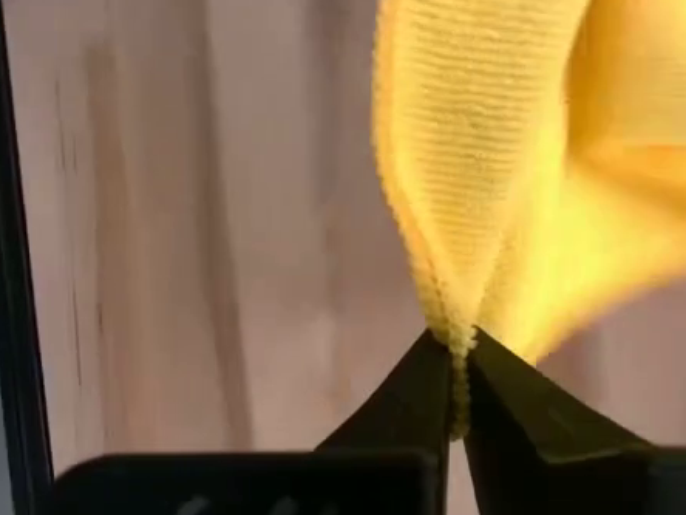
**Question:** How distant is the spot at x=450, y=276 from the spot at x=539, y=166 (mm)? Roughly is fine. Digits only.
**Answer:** 76

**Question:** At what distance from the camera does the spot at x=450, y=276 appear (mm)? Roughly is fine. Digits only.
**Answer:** 98

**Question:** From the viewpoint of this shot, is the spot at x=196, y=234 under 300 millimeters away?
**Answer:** Yes

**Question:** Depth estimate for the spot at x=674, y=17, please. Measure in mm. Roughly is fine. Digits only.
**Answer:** 141

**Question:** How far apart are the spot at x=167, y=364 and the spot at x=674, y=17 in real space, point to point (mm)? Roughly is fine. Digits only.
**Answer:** 220

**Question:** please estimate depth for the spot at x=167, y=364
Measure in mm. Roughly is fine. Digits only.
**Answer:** 214

